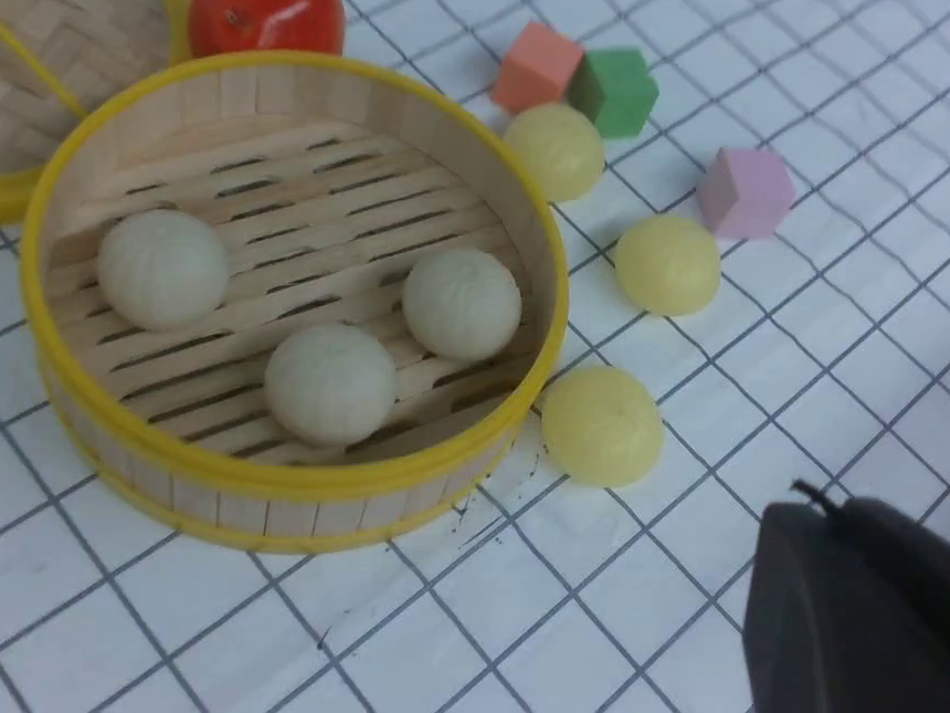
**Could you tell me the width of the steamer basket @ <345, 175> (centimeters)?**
20.9 centimeters.

